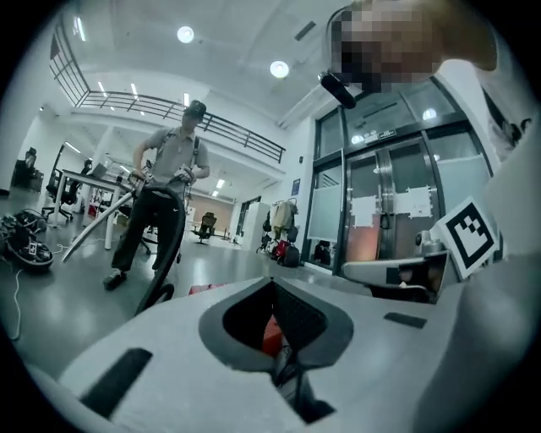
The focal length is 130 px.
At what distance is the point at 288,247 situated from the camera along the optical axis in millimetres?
2735

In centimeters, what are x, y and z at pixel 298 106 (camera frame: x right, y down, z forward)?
(97.4, -379.0, 361.1)

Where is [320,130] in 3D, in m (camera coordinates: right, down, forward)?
(1.689, -2.872, 3.696)

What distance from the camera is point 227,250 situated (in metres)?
3.19

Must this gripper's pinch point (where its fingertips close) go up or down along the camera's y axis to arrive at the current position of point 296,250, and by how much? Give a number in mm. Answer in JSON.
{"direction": "down", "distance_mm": 725}

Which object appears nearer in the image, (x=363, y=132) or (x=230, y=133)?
(x=363, y=132)

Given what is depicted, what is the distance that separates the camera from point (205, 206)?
704.1 cm

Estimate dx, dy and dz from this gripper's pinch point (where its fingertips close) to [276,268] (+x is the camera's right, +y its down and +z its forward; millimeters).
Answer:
(103, 948, 2172)

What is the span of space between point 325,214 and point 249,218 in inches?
110.20

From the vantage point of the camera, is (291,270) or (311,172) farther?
(311,172)

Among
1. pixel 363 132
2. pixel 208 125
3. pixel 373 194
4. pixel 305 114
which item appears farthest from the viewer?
pixel 305 114

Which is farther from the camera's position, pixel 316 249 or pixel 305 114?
pixel 305 114

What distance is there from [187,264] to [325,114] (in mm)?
5432

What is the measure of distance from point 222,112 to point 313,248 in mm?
5078

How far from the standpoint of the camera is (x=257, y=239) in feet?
13.54

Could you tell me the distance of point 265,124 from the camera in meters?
4.31

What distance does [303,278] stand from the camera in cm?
191.0

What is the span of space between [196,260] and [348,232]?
2.72m

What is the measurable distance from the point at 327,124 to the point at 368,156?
2.25 meters

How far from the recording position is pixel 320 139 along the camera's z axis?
3649mm

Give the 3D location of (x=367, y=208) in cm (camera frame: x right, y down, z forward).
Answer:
(177.2, -12.4, 201.9)

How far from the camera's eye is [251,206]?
489.9cm

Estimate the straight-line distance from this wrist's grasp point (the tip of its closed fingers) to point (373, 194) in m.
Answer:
2.65

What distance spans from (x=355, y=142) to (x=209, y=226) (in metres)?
4.82

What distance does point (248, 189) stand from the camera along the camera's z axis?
624.2 cm

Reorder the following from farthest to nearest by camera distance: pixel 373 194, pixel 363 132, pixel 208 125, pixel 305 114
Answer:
pixel 305 114
pixel 208 125
pixel 363 132
pixel 373 194

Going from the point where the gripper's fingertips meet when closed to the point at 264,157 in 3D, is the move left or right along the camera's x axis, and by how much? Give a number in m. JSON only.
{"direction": "left", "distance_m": 0.221}
